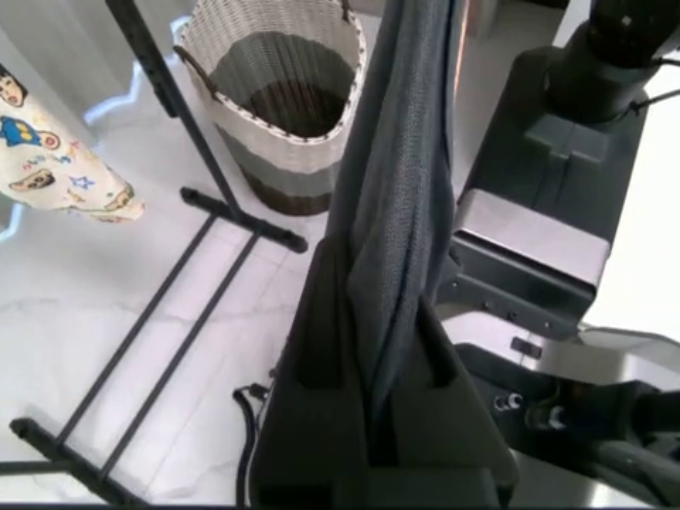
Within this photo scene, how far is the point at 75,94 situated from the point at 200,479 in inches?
44.39

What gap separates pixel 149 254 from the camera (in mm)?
1200

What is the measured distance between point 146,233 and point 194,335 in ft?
1.101

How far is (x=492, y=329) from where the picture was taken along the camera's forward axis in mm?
417

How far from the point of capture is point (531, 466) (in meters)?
0.366

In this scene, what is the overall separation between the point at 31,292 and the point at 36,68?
58.2 cm

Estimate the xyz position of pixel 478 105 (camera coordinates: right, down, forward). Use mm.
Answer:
(396, -429, 1340)

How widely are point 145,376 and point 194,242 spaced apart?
0.358m

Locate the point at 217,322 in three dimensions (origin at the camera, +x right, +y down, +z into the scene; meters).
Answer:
(-0.303, 0.168, 1.116)

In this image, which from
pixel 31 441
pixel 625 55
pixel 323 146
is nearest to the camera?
pixel 625 55

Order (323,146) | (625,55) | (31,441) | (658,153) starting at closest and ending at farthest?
(625,55)
(323,146)
(31,441)
(658,153)

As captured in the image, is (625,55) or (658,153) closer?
(625,55)

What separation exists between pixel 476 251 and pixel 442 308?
6.4 centimetres

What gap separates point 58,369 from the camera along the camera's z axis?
3.552 ft

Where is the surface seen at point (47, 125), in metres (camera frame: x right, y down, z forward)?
(-0.324, -0.144, 0.487)

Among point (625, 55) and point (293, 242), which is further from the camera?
point (293, 242)

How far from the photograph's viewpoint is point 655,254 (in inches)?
42.03

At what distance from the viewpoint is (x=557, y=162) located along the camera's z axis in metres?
0.475

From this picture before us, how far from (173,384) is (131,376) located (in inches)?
4.36

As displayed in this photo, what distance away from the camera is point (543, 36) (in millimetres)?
1449

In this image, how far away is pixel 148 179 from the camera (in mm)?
1299

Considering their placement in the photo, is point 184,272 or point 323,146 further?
point 184,272

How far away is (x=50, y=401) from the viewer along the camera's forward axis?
41.38 inches
